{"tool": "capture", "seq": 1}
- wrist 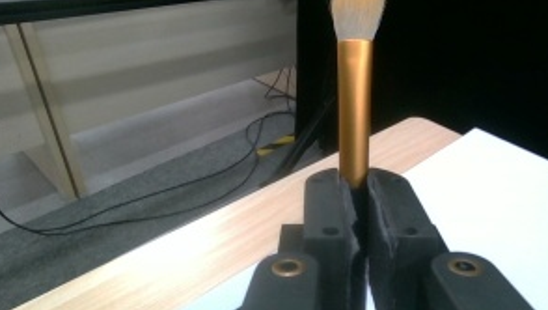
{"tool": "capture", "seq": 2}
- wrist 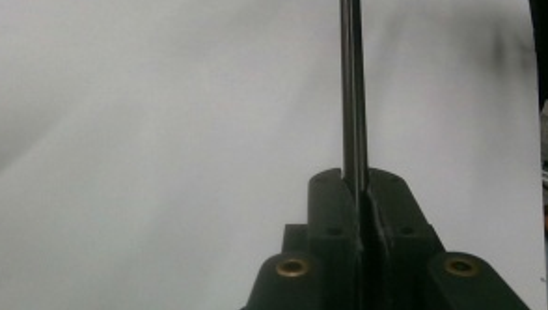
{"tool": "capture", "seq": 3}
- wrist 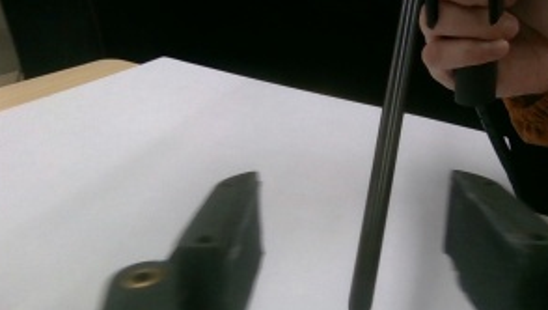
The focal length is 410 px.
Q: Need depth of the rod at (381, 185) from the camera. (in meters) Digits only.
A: 0.11
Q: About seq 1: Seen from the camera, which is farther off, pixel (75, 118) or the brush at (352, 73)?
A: pixel (75, 118)
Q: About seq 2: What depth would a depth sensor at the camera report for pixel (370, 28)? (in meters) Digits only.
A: 0.36
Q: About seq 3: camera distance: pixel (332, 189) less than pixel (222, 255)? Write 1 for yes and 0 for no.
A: 0
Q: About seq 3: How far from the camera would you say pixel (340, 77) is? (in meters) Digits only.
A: 1.01
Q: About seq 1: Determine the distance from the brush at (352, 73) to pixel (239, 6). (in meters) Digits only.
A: 1.56
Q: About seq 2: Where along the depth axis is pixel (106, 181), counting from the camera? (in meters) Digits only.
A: 0.21
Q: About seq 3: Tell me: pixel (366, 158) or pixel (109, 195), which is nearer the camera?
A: pixel (109, 195)
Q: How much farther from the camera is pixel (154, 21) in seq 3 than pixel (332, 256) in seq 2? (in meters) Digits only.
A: 1.18
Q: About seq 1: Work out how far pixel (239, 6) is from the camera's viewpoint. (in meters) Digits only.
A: 1.55
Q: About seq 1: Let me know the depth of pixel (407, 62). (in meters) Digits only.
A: 1.26
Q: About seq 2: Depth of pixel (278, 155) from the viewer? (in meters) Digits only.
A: 0.24
